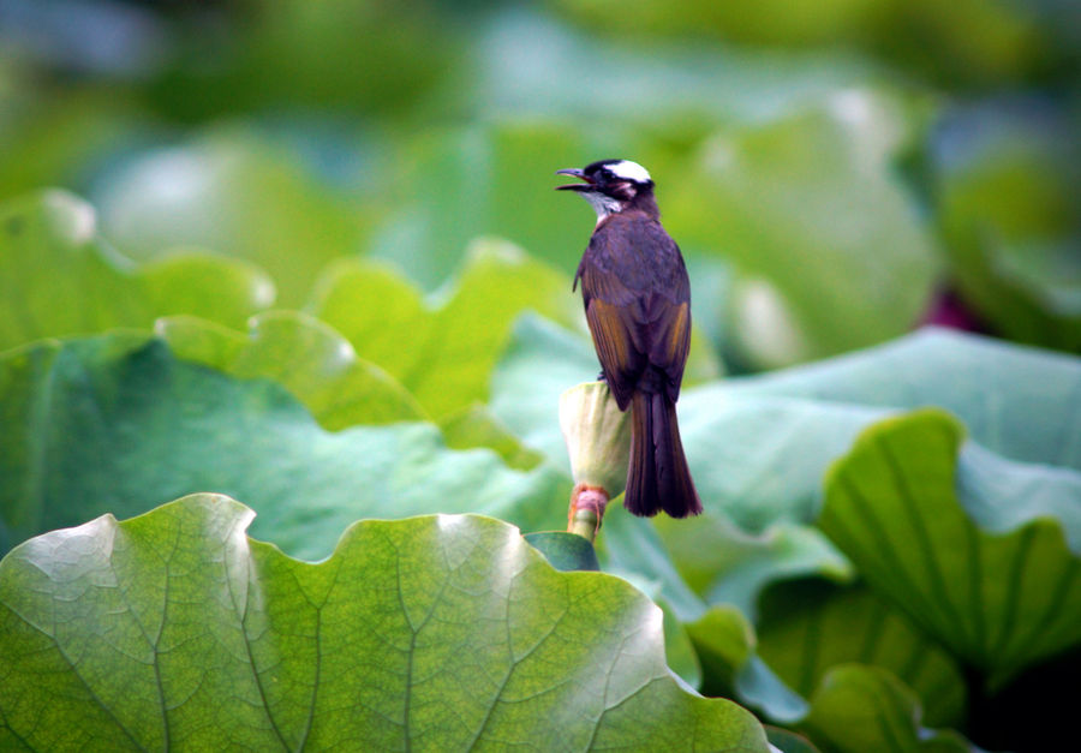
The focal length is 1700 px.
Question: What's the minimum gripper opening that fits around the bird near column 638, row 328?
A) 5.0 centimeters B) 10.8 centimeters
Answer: A

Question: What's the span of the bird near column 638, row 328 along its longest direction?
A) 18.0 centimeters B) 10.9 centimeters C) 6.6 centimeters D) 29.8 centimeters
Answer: A

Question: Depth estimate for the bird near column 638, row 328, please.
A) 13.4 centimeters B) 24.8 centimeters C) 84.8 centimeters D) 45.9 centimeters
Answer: C

